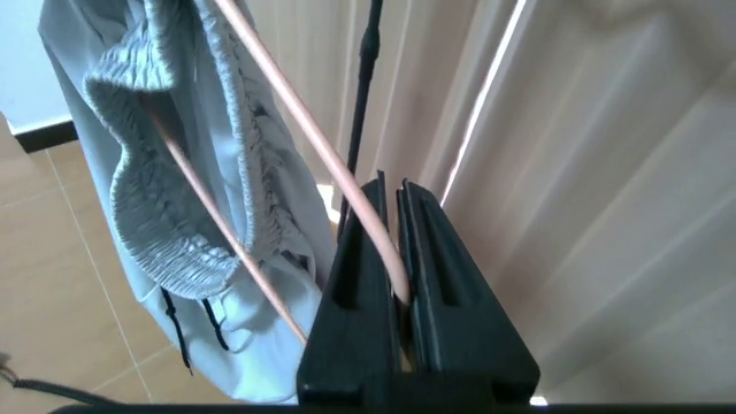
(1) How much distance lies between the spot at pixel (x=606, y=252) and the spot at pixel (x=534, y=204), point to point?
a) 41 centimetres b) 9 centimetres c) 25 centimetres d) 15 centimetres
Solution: d) 15 centimetres
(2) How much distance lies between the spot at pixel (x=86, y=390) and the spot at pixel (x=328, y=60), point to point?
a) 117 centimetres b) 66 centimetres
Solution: a) 117 centimetres
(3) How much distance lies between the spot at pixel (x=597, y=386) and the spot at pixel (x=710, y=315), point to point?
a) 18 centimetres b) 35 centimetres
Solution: b) 35 centimetres
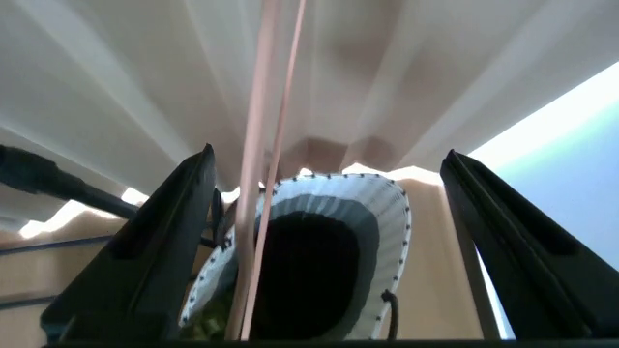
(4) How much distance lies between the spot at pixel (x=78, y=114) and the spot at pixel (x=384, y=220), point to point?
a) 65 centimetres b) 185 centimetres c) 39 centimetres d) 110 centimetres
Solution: a) 65 centimetres
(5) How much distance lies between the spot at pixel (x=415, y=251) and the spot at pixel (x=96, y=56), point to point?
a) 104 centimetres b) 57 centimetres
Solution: a) 104 centimetres
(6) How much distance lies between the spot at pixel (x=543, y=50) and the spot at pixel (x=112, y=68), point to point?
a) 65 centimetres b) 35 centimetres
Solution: a) 65 centimetres
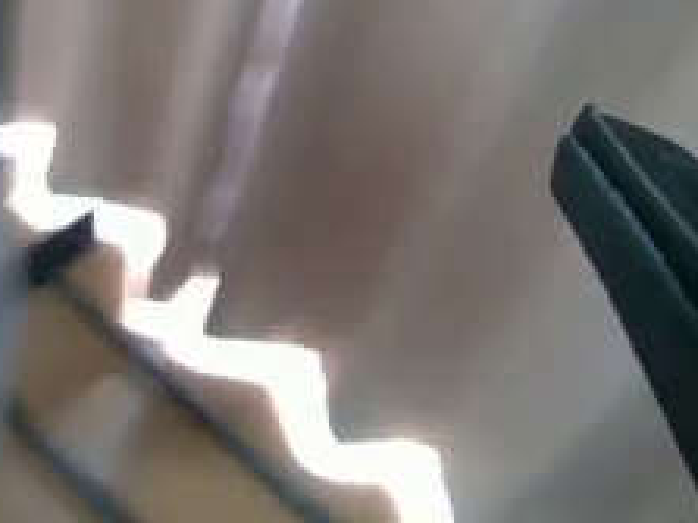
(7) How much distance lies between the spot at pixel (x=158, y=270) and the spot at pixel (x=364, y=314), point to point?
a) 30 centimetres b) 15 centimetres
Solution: a) 30 centimetres
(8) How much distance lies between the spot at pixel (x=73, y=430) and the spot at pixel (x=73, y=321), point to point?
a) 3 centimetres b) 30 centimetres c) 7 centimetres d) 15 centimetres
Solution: d) 15 centimetres
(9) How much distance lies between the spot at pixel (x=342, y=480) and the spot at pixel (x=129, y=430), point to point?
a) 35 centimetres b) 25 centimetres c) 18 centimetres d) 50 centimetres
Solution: b) 25 centimetres
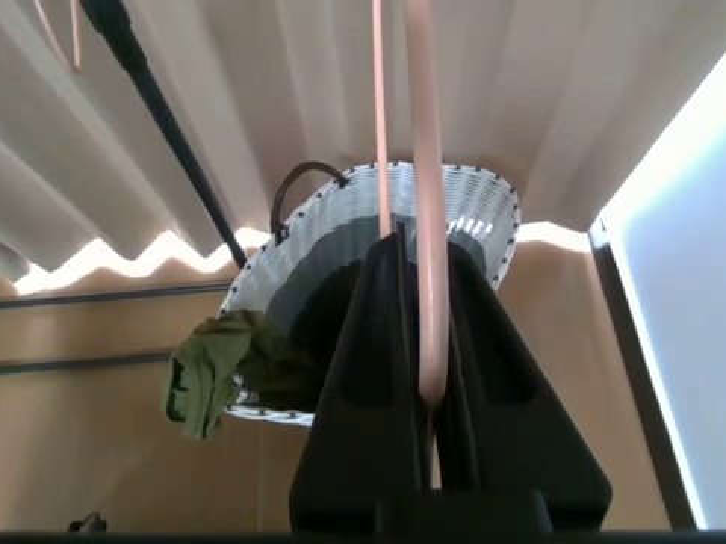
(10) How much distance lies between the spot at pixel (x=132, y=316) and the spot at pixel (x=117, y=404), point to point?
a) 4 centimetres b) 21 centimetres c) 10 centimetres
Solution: b) 21 centimetres
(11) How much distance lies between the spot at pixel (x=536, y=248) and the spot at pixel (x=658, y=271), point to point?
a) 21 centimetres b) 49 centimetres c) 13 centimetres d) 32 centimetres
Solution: d) 32 centimetres
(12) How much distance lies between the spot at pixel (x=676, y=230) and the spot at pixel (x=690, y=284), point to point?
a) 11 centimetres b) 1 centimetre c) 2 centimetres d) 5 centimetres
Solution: a) 11 centimetres
